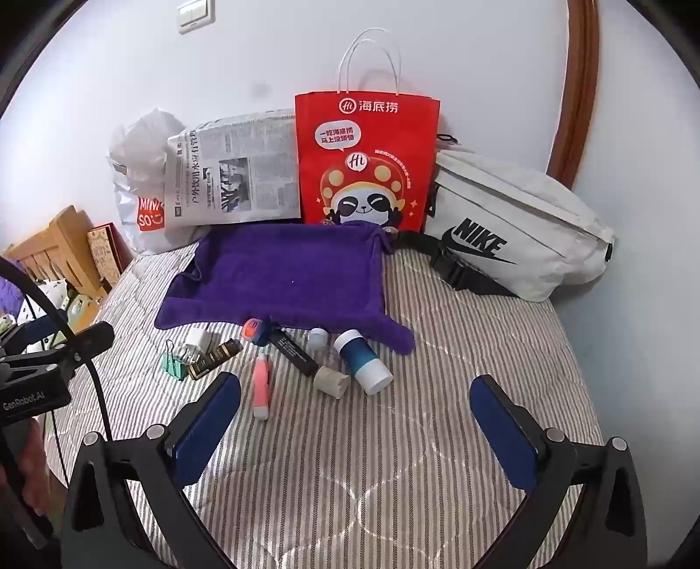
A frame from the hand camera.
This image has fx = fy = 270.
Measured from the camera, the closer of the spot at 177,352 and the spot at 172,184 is the spot at 177,352.
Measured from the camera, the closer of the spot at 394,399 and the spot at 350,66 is the spot at 394,399.
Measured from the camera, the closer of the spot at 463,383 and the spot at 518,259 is the spot at 463,383.
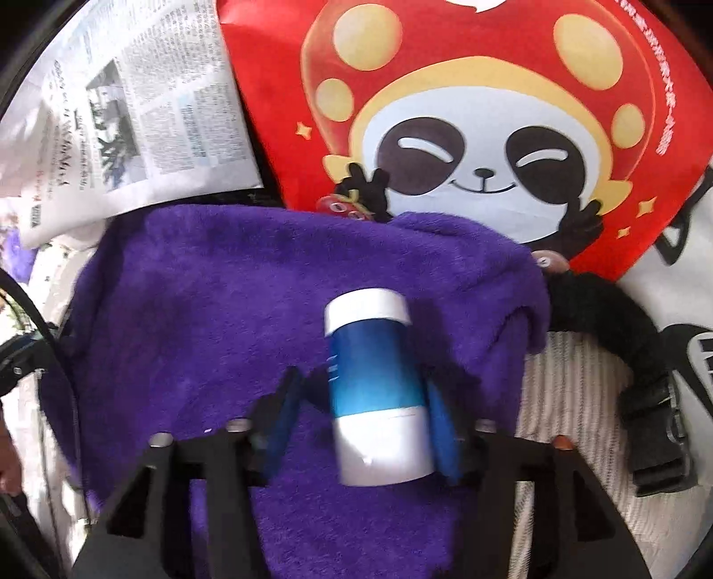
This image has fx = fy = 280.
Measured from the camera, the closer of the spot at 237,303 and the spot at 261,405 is the spot at 261,405.
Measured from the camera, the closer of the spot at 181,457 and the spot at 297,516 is the spot at 181,457.
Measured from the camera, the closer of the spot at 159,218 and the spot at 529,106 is the spot at 529,106.
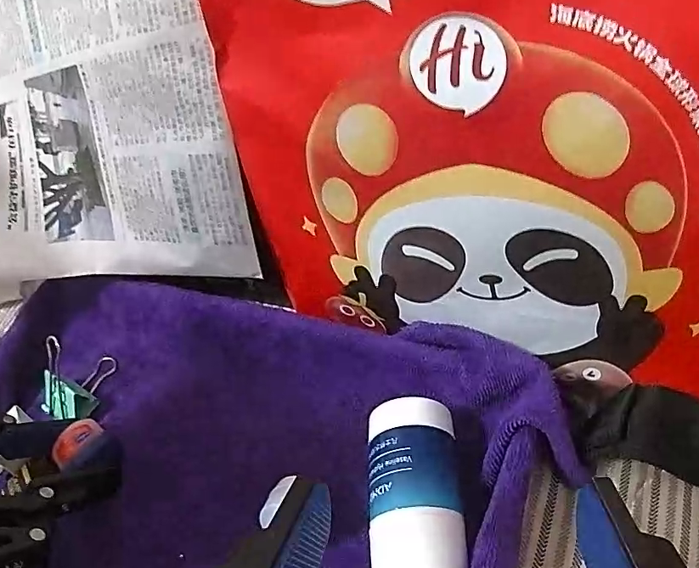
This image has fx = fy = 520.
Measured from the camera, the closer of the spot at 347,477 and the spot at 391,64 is the spot at 391,64.
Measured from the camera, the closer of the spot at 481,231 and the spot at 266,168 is the spot at 481,231.
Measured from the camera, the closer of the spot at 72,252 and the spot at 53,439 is the spot at 53,439.
